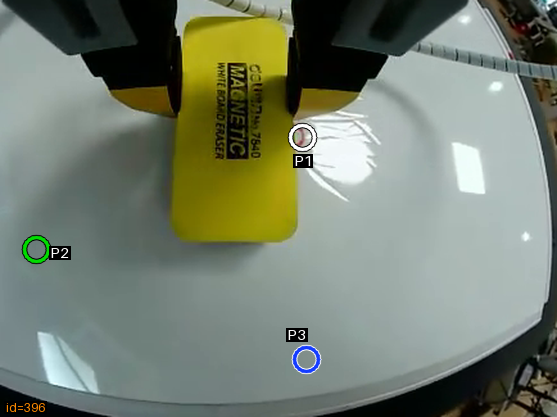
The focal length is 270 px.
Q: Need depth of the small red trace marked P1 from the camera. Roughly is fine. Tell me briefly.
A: The camera is 14cm from the small red trace marked P1.
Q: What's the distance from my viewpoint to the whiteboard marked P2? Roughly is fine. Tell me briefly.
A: Close to 10cm.
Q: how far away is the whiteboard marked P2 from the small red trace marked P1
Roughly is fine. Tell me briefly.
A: roughly 16cm
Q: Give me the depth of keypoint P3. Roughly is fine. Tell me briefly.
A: It's about 13cm away.
